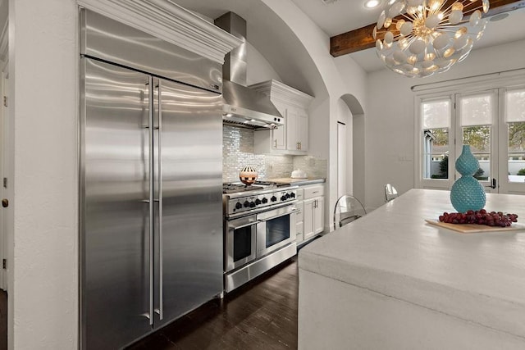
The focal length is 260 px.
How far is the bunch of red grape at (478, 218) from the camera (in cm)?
115.6
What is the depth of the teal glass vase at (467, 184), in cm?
131.3
